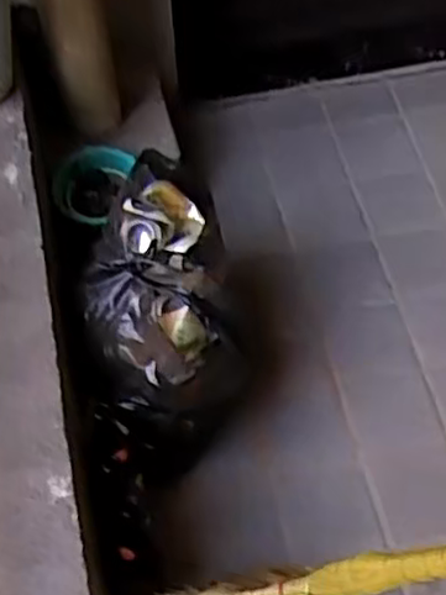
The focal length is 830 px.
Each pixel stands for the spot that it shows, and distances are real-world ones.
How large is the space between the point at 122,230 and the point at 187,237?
0.101 m

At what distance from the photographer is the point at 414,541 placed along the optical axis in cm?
133.0

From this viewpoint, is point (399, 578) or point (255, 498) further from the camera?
point (255, 498)

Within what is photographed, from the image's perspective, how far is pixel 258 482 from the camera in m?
1.329

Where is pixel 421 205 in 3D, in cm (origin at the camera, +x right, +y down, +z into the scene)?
(42.4, -19.0, 182.6)

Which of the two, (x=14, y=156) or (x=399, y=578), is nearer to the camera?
(x=399, y=578)

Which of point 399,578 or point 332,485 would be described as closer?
point 399,578

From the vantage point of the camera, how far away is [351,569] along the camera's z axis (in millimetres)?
825

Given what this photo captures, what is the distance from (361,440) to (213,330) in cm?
36.2

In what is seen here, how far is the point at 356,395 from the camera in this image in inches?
57.58

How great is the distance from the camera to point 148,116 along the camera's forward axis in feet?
5.930

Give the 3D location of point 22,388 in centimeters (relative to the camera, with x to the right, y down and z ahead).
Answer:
(-27.0, 12.3, 111.5)

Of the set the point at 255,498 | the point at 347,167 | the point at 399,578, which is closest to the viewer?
the point at 399,578

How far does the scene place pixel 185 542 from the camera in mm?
1278

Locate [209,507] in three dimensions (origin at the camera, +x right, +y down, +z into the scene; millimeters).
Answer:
(-22, 337, 1300)

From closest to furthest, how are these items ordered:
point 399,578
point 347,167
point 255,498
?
point 399,578, point 255,498, point 347,167

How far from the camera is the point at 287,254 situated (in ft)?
5.473

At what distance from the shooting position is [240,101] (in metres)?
1.983

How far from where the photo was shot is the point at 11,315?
3.845 ft

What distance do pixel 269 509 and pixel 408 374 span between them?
38.2 cm

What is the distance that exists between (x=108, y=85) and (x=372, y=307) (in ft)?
2.097

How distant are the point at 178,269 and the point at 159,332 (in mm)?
138

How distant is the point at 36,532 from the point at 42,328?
11.95 inches
